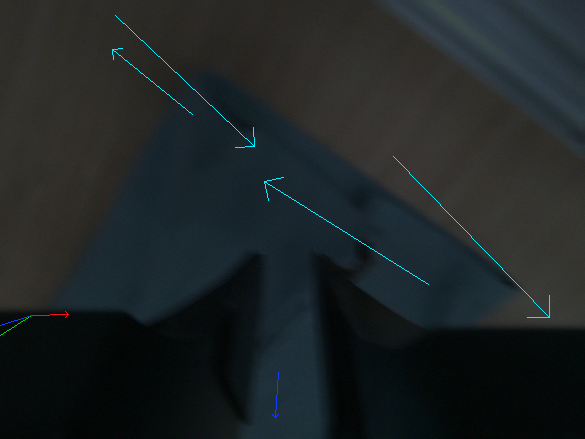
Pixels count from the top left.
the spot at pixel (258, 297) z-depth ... 0.124 m
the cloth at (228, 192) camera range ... 0.208 m
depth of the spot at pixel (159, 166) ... 0.201 m
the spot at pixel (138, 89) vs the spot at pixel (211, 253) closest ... The spot at pixel (138, 89)
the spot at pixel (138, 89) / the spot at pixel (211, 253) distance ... 0.101 m
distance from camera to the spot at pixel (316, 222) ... 0.217 m
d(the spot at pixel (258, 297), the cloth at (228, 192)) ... 0.098 m
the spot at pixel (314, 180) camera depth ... 0.206 m
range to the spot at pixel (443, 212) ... 0.216 m
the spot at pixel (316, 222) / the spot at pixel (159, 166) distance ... 0.096 m
